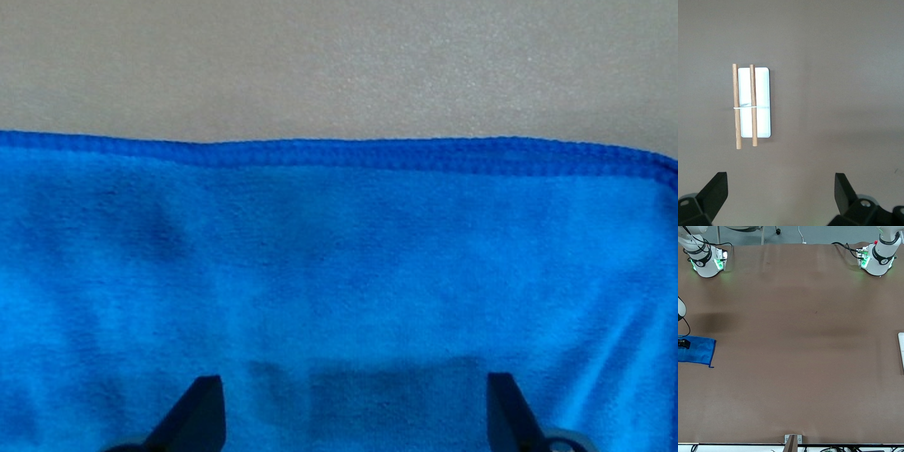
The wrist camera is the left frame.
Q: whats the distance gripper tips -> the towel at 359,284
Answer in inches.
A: 1.5
